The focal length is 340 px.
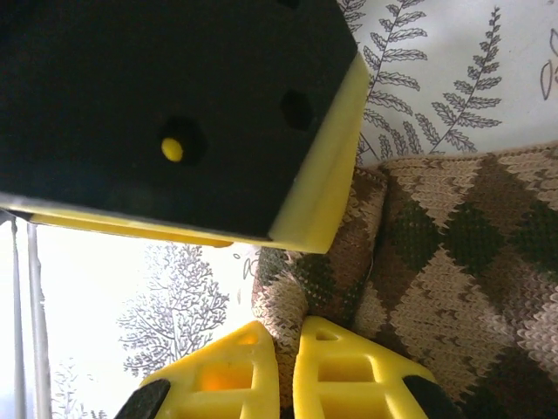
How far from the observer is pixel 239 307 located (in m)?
0.121

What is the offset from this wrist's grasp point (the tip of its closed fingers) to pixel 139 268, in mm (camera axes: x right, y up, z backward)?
(-64, 9, -57)

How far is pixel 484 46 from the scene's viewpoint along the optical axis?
96 mm

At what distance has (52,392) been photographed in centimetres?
16.7

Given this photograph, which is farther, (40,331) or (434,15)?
(40,331)

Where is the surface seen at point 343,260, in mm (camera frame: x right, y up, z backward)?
(16, -13, -87)

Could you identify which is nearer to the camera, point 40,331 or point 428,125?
point 428,125

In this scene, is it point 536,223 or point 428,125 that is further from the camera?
point 428,125

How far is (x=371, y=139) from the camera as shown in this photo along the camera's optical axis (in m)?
0.108

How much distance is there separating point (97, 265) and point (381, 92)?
15.1cm

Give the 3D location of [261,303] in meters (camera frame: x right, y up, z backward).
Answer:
(-0.005, -0.024, -0.087)

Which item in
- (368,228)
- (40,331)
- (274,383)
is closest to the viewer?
(274,383)

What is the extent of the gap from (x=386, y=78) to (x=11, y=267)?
0.783ft

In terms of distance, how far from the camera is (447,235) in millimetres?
81

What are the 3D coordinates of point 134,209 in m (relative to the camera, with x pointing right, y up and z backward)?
(-0.016, 0.000, -0.037)

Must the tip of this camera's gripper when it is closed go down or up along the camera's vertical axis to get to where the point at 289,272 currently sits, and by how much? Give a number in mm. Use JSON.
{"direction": "up", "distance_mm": 20}

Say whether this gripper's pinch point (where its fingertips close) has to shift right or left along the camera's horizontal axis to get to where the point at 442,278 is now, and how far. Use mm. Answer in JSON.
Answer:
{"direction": "right", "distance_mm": 37}

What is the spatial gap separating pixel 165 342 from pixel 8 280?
0.144m

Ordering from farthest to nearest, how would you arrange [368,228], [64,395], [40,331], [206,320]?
[40,331] → [64,395] → [206,320] → [368,228]

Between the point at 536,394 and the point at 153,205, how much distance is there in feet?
0.272

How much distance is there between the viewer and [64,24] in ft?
0.111

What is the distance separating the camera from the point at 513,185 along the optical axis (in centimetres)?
7.6

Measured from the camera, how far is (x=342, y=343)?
0.076 metres

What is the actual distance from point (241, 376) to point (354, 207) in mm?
48

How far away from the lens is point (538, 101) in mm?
87

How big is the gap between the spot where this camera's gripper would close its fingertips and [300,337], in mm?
15

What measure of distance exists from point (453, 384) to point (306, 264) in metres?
0.043
